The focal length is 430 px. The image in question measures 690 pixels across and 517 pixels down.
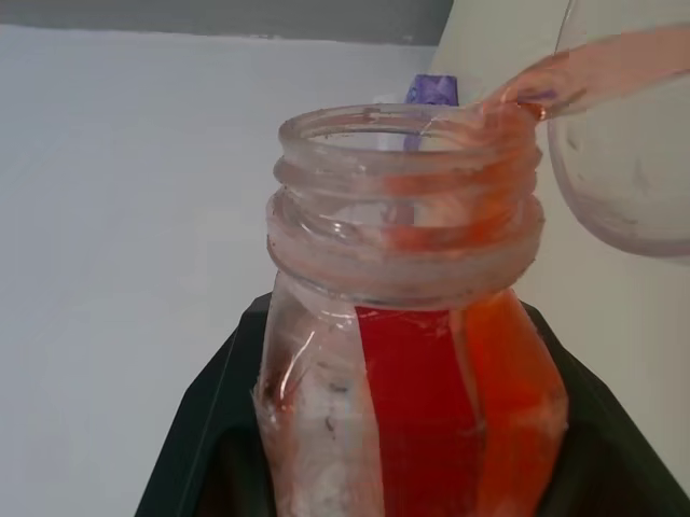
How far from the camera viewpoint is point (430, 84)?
1.982 feet

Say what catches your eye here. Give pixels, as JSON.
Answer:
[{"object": "bottle", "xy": [415, 355]}]

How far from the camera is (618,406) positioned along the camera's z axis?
0.07m

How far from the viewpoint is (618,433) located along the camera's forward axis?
2.53 inches

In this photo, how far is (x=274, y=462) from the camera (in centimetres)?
6.2

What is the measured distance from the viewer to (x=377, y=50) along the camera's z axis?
2.693 feet
